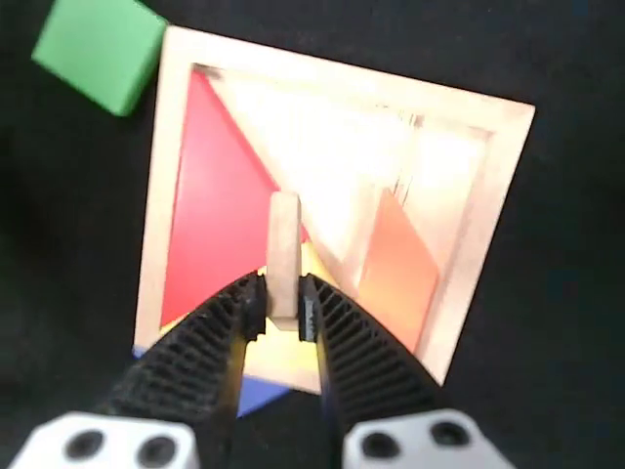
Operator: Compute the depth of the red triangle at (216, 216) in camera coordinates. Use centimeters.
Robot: around 16.5 cm
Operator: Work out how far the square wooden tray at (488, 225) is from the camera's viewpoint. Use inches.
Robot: around 6.1 in
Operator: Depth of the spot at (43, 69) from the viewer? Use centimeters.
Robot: around 16.1 cm
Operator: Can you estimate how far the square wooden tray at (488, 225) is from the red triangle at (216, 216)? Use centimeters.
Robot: around 9.7 cm
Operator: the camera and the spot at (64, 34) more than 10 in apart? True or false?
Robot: false
